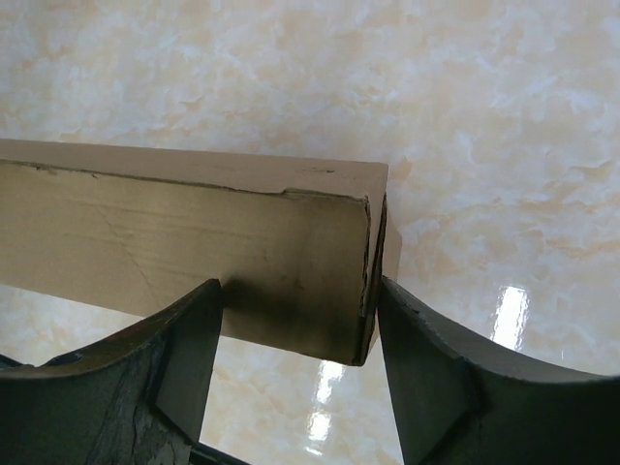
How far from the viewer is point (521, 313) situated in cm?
28.3

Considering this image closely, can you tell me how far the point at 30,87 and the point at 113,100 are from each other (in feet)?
0.398

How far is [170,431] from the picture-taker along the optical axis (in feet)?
0.297

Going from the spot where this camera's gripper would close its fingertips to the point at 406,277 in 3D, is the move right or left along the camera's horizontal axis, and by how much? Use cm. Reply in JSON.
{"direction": "right", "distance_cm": 8.2}

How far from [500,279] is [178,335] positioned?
0.263 meters

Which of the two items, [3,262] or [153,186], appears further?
[3,262]

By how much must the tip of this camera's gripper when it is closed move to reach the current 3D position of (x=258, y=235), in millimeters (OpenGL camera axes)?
(-15, 20, 15)

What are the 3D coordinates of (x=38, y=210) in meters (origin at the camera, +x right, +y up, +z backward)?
(-0.119, 0.011, -0.164)

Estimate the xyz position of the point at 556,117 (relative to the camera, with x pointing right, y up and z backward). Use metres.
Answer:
(0.190, 0.091, -0.289)

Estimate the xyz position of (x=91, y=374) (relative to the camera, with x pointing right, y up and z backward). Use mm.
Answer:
(-36, -23, -61)

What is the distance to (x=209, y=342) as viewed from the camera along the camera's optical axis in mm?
127

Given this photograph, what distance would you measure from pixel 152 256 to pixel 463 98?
0.897 ft

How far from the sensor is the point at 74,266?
163mm

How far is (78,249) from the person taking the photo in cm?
16.1

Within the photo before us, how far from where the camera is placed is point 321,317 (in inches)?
5.29

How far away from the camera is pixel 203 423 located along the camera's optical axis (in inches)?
13.45

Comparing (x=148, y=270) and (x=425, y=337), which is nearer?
(x=425, y=337)

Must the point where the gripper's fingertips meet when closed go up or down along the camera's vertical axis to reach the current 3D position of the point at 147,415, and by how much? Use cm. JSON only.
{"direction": "down", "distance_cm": 1.7}

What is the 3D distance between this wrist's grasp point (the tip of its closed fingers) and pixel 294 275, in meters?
0.017

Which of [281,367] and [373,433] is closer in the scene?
[373,433]

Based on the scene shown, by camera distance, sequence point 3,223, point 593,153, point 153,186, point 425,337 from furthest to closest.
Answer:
point 593,153 > point 3,223 > point 153,186 > point 425,337

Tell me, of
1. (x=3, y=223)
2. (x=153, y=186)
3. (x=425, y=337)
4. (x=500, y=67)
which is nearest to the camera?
(x=425, y=337)

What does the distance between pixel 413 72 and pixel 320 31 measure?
0.095 metres

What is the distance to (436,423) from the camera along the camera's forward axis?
0.276 feet

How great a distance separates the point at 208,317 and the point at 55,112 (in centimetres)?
42.1

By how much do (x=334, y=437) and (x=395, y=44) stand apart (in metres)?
0.337

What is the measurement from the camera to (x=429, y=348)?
0.289 feet
